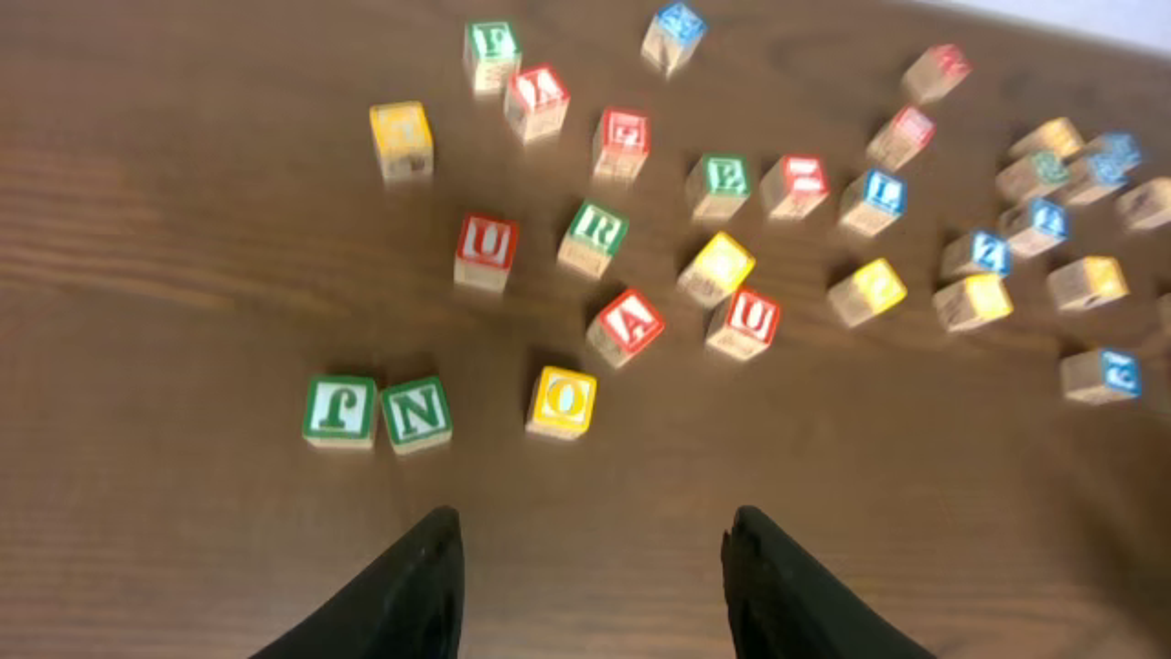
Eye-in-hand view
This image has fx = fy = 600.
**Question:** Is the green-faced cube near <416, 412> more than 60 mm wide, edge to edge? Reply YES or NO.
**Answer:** NO

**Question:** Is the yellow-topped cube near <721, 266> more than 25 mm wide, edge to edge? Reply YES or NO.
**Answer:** YES

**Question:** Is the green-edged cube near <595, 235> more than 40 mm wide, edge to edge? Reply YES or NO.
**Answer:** NO

